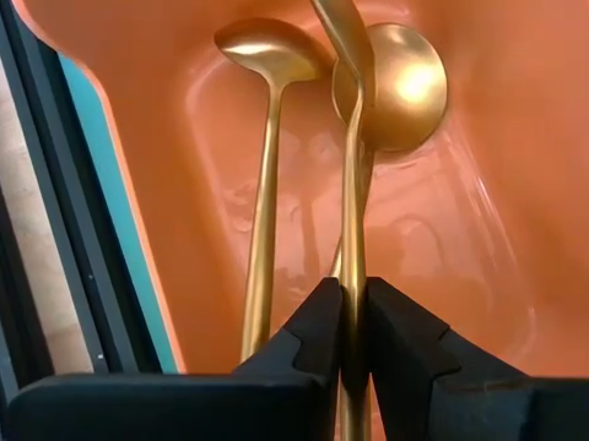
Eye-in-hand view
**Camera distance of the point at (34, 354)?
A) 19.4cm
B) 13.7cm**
A)

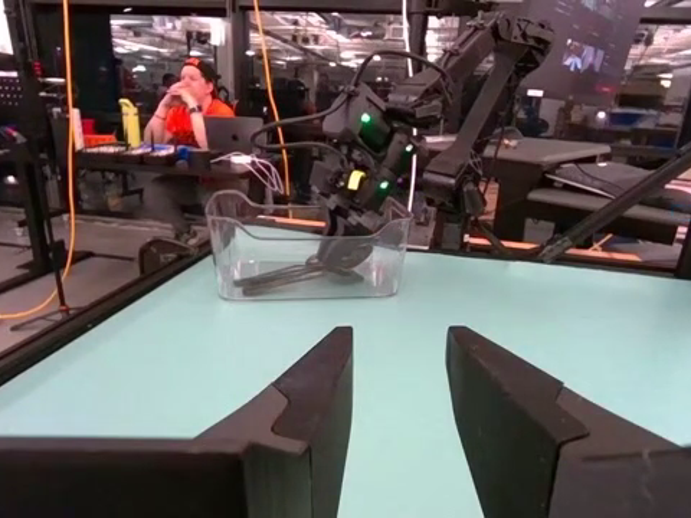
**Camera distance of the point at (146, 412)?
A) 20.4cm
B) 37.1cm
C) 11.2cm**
B)

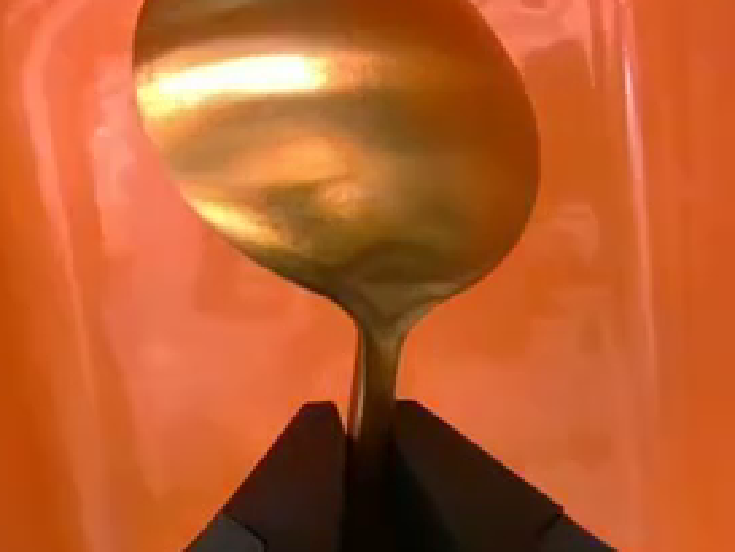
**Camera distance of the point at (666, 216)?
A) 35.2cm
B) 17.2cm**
B)

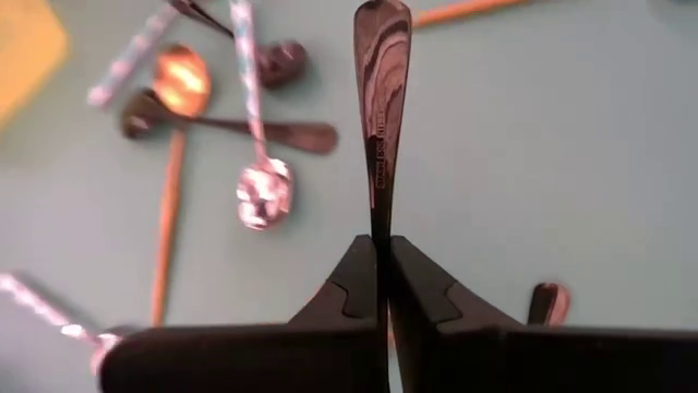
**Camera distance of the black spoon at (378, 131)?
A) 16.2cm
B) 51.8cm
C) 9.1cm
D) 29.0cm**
C)

